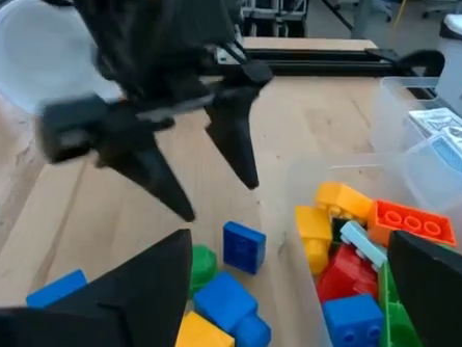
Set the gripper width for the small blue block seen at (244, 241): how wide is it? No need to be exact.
4 cm

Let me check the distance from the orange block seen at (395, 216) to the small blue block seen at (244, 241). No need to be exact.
12 cm

